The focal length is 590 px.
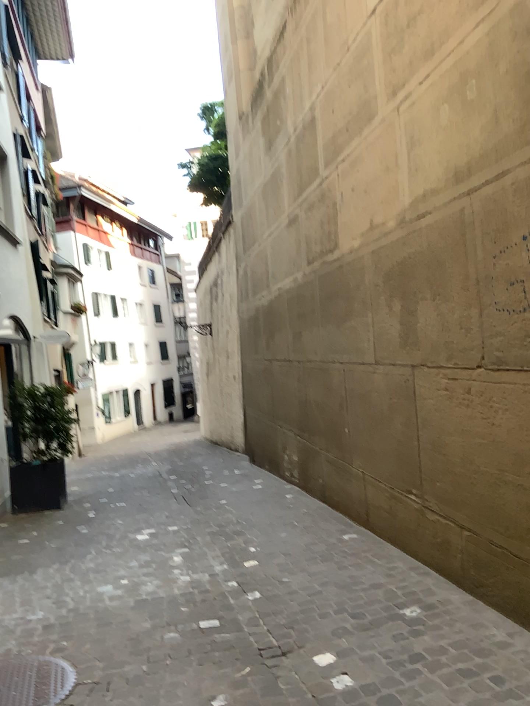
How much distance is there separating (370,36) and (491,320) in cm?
235

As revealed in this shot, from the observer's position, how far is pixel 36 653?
3111 millimetres

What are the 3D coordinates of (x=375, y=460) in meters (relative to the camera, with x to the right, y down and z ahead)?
(0.87, 0.90, 4.55)

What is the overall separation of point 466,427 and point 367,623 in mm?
1154

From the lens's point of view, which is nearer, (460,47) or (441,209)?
(460,47)

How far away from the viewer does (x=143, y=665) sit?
2.87 meters

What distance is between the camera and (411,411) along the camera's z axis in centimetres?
386

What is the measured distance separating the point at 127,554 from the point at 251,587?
1380 mm

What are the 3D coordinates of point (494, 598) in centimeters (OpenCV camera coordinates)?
(119, 130, 302)

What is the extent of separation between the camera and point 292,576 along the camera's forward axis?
3.90m

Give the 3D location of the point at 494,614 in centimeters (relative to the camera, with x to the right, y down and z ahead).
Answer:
(115, 135, 294)

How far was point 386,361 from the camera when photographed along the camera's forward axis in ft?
13.8

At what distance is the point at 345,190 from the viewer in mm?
4781

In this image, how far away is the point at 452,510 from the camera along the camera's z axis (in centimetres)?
339

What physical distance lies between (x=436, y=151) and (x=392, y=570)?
2577 mm

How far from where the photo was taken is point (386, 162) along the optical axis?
3.94 metres

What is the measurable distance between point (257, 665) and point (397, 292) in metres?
2.39

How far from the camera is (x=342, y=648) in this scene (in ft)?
9.27

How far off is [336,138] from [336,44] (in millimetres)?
717
